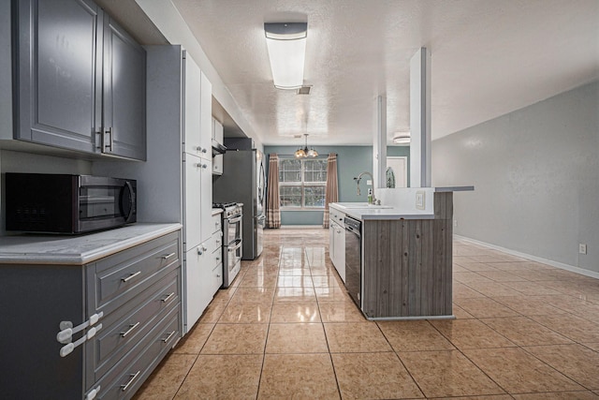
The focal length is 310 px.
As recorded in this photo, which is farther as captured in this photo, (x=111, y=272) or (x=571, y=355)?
(x=571, y=355)

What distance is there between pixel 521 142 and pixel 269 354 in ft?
16.4

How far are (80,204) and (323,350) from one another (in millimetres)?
1635

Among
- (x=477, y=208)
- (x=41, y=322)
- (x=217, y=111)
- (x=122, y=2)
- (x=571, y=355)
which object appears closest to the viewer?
(x=41, y=322)

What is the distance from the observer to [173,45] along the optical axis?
213 centimetres

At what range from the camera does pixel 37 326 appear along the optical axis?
3.61ft

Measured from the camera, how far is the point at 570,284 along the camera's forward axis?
3508 millimetres

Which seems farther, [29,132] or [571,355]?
[571,355]

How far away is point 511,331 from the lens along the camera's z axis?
2.35 metres

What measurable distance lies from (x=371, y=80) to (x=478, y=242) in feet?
13.7

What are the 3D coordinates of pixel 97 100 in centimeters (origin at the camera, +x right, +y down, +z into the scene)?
(-102, -50, 159)

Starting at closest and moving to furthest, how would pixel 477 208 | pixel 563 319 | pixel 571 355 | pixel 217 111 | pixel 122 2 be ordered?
pixel 122 2 < pixel 571 355 < pixel 563 319 < pixel 217 111 < pixel 477 208

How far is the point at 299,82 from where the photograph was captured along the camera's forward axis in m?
3.30

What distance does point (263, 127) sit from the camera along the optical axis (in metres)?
6.38

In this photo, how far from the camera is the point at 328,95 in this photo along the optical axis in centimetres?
428

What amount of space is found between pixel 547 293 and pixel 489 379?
6.87ft

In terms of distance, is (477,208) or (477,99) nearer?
(477,99)

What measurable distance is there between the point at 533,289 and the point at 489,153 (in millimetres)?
3055

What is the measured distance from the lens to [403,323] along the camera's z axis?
251 centimetres

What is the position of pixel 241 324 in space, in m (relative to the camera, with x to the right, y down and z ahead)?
(-0.45, 0.98, 2.47)

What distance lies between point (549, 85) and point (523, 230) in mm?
2147

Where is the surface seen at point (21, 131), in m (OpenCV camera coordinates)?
(-1.01, -0.25, 1.14)

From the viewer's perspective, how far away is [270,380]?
173 cm
